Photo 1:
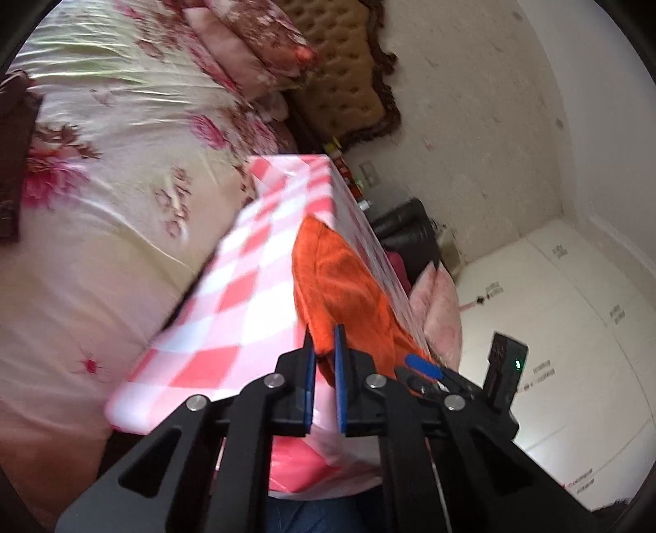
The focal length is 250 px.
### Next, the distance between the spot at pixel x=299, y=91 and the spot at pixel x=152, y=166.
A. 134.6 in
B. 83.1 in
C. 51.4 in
C. 51.4 in

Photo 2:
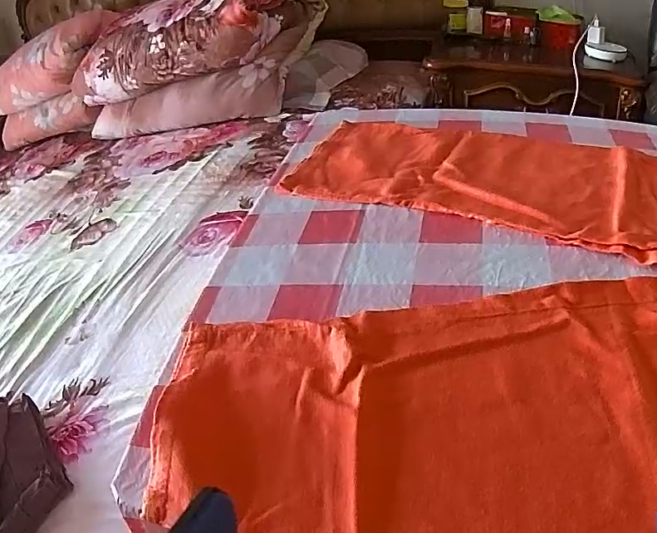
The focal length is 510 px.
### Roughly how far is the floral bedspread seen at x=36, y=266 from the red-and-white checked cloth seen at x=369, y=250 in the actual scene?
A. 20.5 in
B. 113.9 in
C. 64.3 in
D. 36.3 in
D. 36.3 in

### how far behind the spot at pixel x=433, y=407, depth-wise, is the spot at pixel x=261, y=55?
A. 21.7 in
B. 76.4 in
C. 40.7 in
C. 40.7 in

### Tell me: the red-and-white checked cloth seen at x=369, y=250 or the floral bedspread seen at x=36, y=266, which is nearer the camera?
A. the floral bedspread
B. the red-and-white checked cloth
B. the red-and-white checked cloth

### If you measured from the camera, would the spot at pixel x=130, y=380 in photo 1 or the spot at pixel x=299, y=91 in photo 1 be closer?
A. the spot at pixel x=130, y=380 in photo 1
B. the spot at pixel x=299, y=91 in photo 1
A. the spot at pixel x=130, y=380 in photo 1

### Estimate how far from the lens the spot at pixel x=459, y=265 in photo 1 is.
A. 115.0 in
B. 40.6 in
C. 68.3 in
C. 68.3 in

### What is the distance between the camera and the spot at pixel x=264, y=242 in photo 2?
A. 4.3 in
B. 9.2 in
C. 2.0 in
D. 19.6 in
D. 19.6 in

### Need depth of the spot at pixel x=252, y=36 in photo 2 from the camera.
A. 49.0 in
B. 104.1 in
A. 49.0 in

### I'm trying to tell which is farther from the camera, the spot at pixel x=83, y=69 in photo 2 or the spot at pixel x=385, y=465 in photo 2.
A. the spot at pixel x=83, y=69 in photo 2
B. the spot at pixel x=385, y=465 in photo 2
A. the spot at pixel x=83, y=69 in photo 2

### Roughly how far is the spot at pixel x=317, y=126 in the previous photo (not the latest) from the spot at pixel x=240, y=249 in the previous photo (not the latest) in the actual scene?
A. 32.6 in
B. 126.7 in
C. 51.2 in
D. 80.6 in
C. 51.2 in

